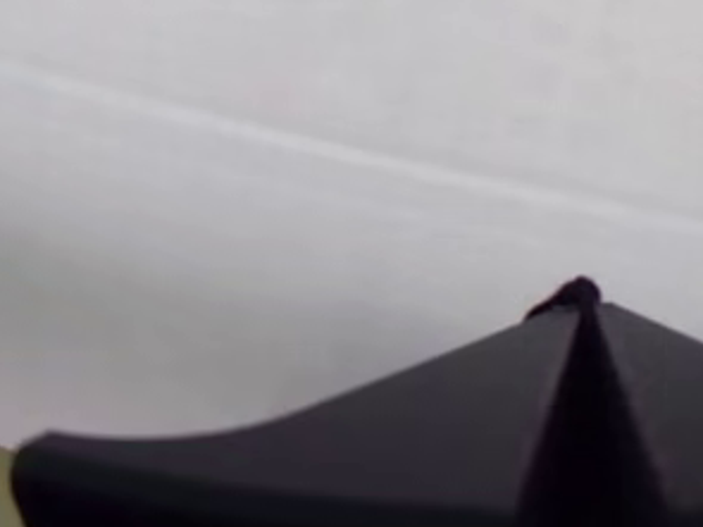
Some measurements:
### the depth at the surface at 473,118? [mm] No need to be exact.
408

### I'm checking: the surface at 325,5 further than 800 mm from the camera? Return a boolean.
false

### Compute the depth of the surface at 201,199 in camera coordinates. [mm] No need to be exact.
446

### how far the surface at 389,129 from the surface at 310,191
[mm] No need to be exact.
55

### distance the surface at 325,5 and the surface at 36,211
[mm] No need to be exact.
214

### Let me check the distance from the surface at 201,199 to the surface at 473,118. [mm] No need to be exact.
155

### Depth of the surface at 36,211 from the viewer? [mm] No need to be exact.
465

